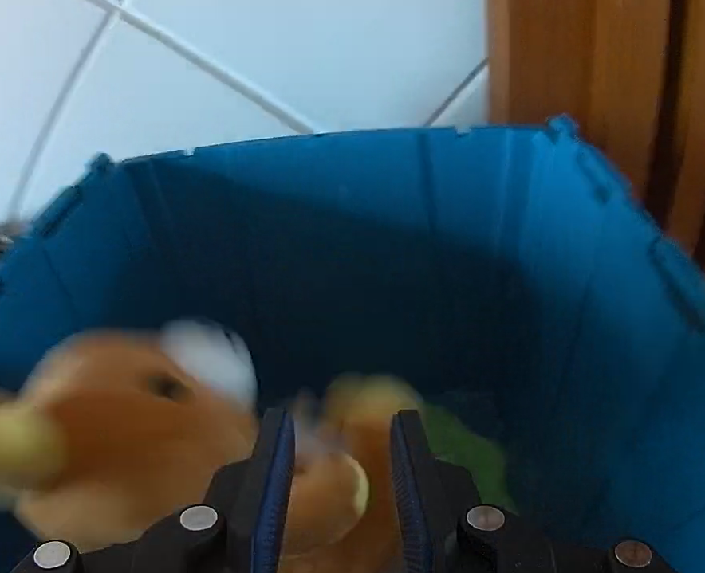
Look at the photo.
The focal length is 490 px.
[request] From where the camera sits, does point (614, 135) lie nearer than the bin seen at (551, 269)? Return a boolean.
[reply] False
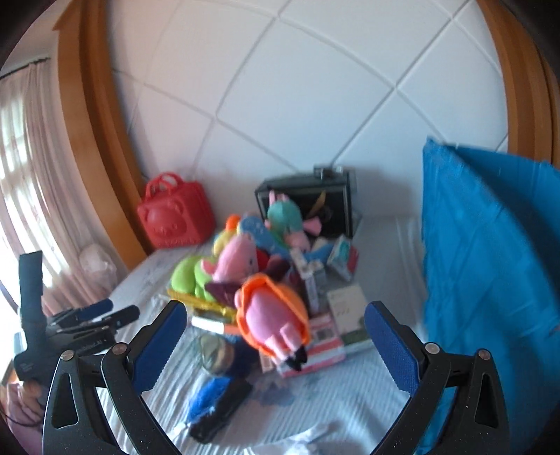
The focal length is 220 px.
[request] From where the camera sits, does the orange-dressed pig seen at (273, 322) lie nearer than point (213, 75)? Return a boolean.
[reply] True
